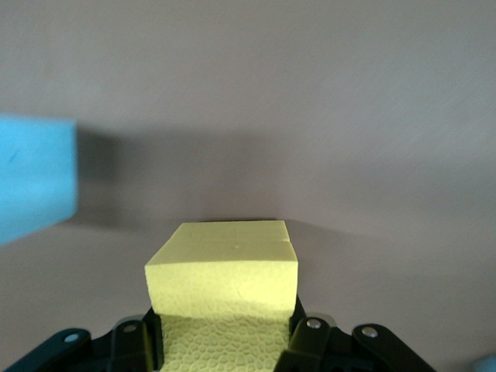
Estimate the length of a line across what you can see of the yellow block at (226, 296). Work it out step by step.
Physical size ≈ 5.8 cm
Opposite edges: (149, 296), (295, 296)
Size in pixels = 295 − 149 = 146 px
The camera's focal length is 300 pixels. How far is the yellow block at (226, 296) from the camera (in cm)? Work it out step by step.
Distance from the camera = focal length × physical size ÷ size in pixels = 300 × 5.8 ÷ 146 = 11.9 cm
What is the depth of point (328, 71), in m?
0.167
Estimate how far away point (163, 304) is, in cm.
11.8
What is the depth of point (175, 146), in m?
0.181
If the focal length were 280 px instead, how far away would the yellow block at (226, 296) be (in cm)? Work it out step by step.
Distance from the camera = focal length × physical size ÷ size in pixels = 280 × 5.8 ÷ 146 = 11.1 cm
